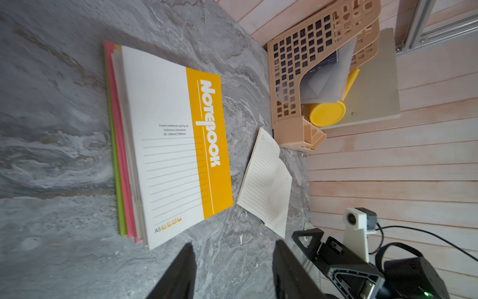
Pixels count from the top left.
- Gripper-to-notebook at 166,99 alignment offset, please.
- left 83 millimeters; up 51 millimeters
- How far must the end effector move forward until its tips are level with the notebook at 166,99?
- 148 millimeters
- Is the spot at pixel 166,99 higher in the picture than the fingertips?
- yes
